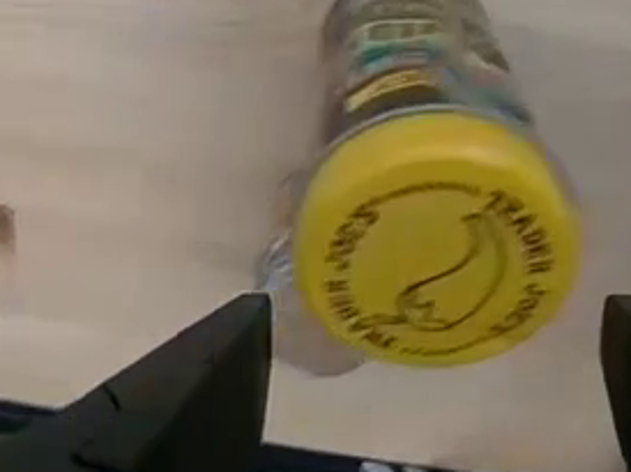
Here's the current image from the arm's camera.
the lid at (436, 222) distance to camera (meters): 0.119
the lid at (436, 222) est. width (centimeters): 4.6
